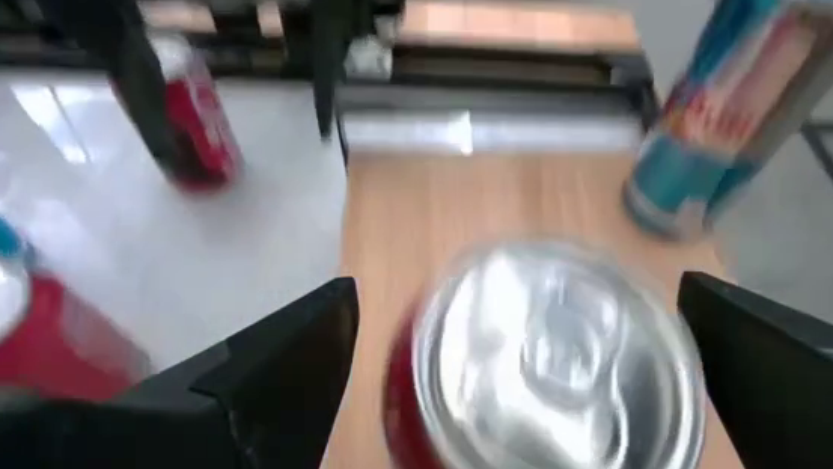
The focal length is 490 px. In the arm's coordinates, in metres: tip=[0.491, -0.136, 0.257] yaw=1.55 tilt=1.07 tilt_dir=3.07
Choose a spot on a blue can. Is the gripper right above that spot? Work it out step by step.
Blue can: pixel (809, 2)
Going straight down, the gripper lands: below the picture
Offset right in the picture ≈ 0.100 m
Offset up in the picture ≈ 0.107 m
Picture right, in the arm's axes = (cos(yaw), sin(yaw)) = (cos(1.55), sin(1.55)) = (0.021, 1.000)
Picture up, in the arm's axes = (-sin(yaw), cos(yaw)) = (-1.000, 0.021)
Move = offset right × picture right + offset up × picture up = 0.100 × (0.021, 1.000) + 0.107 × (-1.000, 0.021) = (-0.105, 0.102) m
Target = tip + move = (0.491, -0.136) + (-0.105, 0.102) = (0.386, -0.034) m
Length of the move = √((-0.105)² + 0.102²) = 0.146 m
Lined up (within 0.02 m)? 0.146 ≥ 0.02, so no
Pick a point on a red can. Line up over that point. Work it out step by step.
Red can: pixel (193, 104)
Going straight down, the gripper lands: below the picture
Offset right in the picture ≈ -0.209 m
Offset up in the picture ≈ 0.244 m
Picture right, in the arm's axes = (cos(yaw), sin(yaw)) = (cos(1.55), sin(1.55)) = (0.021, 1.000)
Picture up, in the arm's axes = (-sin(yaw), cos(yaw)) = (-1.000, 0.021)
Move = offset right × picture right + offset up × picture up = -0.209 × (0.021, 1.000) + 0.244 × (-1.000, 0.021) = (-0.248, -0.204) m
Target = tip + move = (0.491, -0.136) + (-0.248, -0.204) = (0.243, -0.340) m
Length of the move = √((-0.248)² + (-0.204)²) = 0.321 m
Lined up before moving (within 0.02 m)? 0.321 ≥ 0.02, so no
